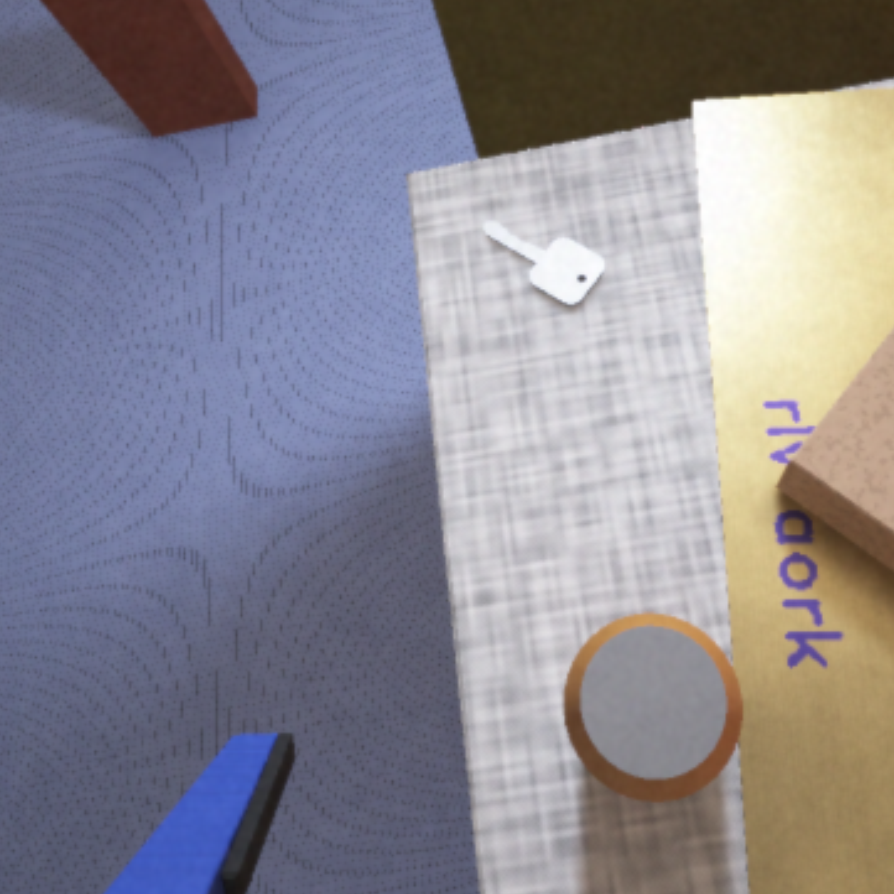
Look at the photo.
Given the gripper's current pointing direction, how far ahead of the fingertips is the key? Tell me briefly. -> Around 9.1 inches forward.
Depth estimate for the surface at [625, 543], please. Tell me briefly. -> Estimated at 10.9 inches.
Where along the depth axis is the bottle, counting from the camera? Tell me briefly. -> The depth is 6.6 inches.
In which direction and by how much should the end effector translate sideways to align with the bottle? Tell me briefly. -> 0.6 inches to the right, roughly.
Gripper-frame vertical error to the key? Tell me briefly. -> Nudge it 0.9 inches up.
